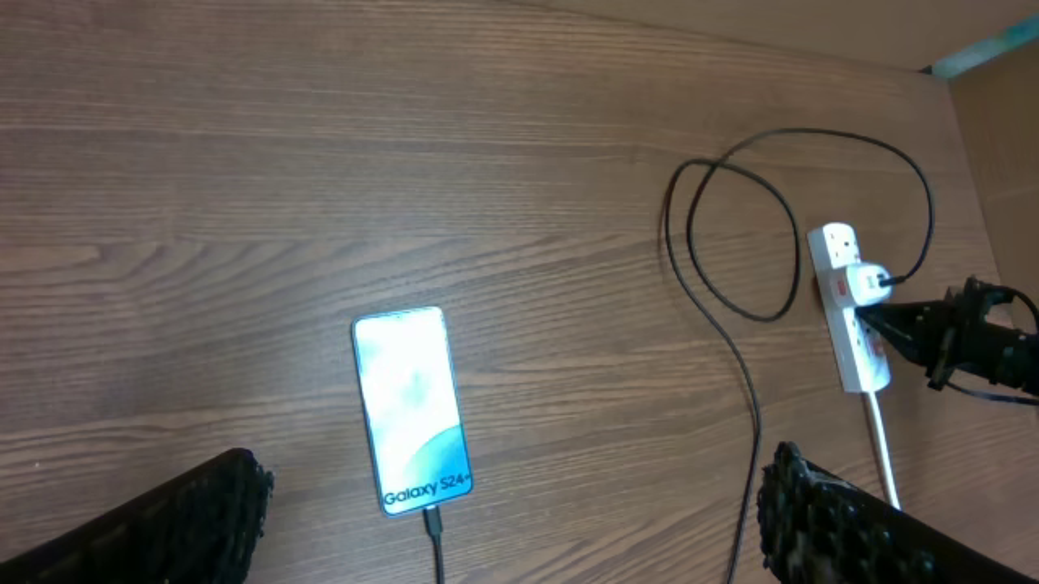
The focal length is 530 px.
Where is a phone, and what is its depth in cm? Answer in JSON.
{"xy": [406, 372], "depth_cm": 43.1}
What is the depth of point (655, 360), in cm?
53.7
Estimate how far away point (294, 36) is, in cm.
45.4
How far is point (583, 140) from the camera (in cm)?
55.4
